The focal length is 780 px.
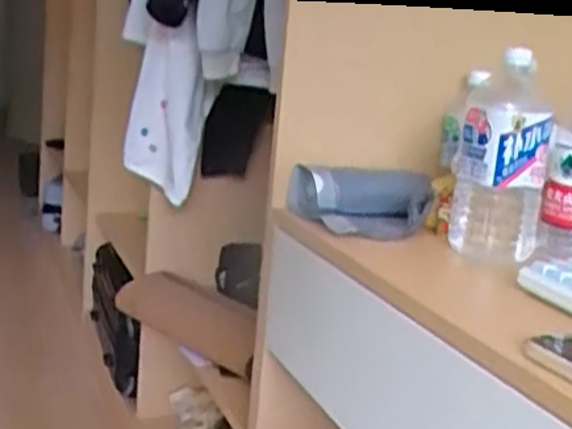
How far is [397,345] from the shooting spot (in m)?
1.095

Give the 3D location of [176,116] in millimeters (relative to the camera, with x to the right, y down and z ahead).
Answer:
(-232, -208, 1675)

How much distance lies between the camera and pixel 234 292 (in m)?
1.615

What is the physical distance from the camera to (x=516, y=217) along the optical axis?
33.26 inches

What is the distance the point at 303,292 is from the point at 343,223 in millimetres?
115

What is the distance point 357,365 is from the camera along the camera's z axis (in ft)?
3.608

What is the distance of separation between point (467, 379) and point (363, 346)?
18.4 cm

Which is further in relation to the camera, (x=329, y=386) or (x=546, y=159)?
(x=329, y=386)

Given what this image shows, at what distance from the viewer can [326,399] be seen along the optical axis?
111.8 centimetres

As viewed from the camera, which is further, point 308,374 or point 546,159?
point 308,374

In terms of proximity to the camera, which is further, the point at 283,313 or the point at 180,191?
the point at 180,191

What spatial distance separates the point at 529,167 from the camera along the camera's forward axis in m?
0.820

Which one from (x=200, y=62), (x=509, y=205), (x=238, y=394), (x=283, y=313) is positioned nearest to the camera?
(x=509, y=205)

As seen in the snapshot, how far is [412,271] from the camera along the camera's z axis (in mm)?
944

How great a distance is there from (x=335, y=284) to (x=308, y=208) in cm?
11.1

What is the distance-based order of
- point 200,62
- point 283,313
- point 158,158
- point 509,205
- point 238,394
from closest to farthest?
point 509,205 < point 283,313 < point 238,394 < point 200,62 < point 158,158

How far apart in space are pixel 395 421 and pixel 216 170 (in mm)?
841

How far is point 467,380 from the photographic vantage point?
1.150m

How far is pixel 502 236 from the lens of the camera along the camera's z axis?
84.6 centimetres

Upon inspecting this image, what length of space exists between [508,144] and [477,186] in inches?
2.46

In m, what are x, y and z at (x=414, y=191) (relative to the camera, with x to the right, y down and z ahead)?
(0.159, -0.028, 0.960)

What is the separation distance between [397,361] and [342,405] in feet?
0.348

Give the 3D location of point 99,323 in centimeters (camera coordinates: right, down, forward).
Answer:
(-57.4, 33.4, 243.5)
